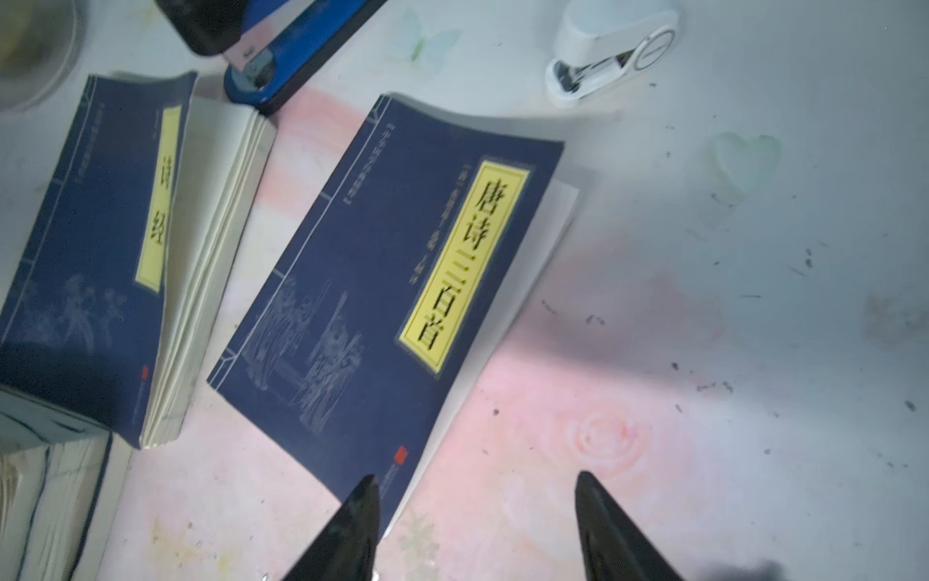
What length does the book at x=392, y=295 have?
Around 198mm.

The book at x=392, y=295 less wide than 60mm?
No.

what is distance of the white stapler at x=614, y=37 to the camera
Around 156mm.

